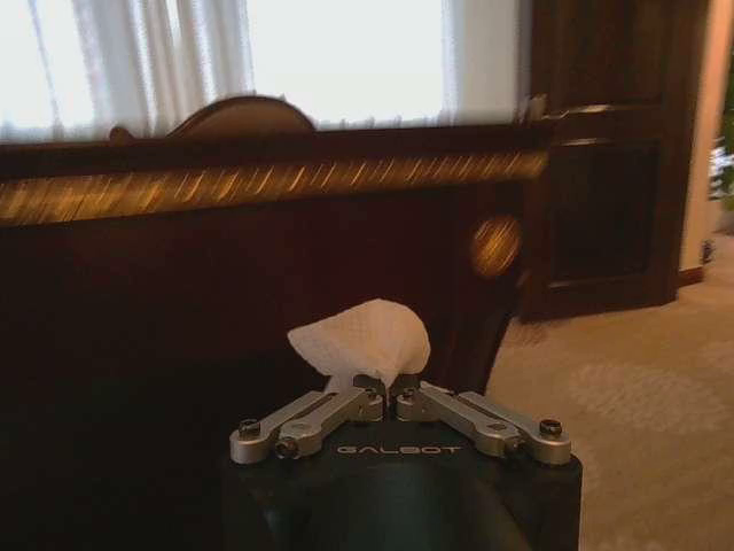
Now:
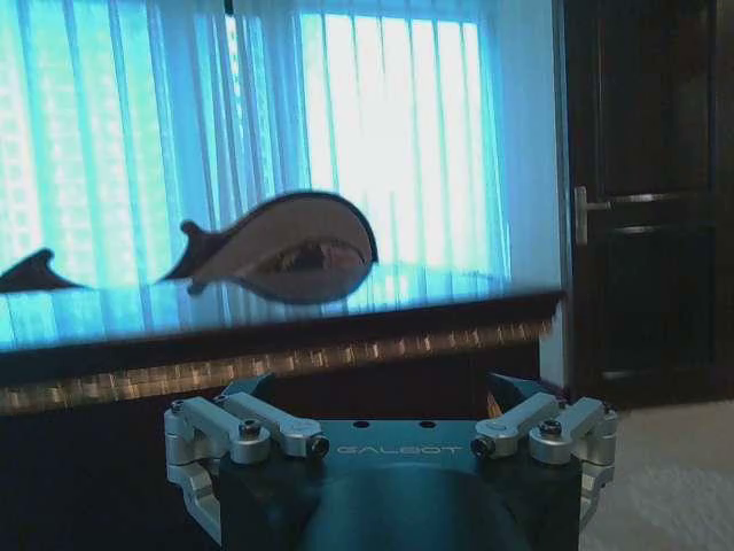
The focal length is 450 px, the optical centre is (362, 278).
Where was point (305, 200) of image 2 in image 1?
[250, 106]
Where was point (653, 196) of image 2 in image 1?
[606, 107]
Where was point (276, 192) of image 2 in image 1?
[219, 99]
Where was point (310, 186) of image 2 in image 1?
[256, 94]
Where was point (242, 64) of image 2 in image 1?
out of view
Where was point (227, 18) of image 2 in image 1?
out of view
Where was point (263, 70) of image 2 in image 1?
out of view
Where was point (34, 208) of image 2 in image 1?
out of view
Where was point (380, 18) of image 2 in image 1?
out of view
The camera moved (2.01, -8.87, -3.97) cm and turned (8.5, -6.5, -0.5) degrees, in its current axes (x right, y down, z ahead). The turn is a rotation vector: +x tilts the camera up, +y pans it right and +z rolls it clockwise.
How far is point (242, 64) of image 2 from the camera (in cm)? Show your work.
Match in image 1: out of view, so can't triangulate
Depth ≈ 245.2 cm
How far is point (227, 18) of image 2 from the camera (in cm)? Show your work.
Match in image 1: out of view, so can't triangulate
Depth ≈ 241.7 cm
